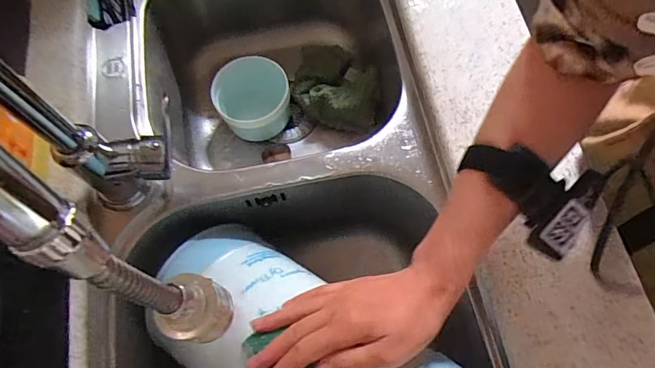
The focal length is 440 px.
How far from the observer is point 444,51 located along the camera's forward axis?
0.480 meters

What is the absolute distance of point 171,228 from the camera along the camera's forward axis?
46.7 cm

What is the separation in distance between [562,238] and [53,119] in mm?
390

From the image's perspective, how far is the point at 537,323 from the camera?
1.240ft

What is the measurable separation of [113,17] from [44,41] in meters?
0.084

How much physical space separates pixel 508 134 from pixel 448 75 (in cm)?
14.6

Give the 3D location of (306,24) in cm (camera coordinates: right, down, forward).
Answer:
(-3.2, -25.1, 69.7)

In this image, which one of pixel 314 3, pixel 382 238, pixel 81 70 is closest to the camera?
pixel 81 70

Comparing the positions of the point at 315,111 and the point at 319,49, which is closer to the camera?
the point at 315,111

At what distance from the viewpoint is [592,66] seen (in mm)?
295

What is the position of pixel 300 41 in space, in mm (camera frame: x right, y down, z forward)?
(-42, -223, 695)

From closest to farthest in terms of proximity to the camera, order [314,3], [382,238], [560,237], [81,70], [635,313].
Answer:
[560,237], [635,313], [81,70], [382,238], [314,3]

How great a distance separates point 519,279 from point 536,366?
0.071m

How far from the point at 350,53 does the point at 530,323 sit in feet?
1.625

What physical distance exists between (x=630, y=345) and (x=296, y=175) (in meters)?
0.332

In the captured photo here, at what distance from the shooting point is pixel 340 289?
380 millimetres

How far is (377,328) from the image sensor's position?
1.087 feet

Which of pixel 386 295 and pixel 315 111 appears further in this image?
pixel 315 111

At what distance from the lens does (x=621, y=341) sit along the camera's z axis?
14.43 inches

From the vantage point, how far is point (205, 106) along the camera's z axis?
0.707 metres

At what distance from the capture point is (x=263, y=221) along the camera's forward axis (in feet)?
1.967

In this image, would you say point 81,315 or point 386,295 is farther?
point 81,315

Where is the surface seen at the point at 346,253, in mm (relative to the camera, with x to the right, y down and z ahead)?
(27, 102, 649)
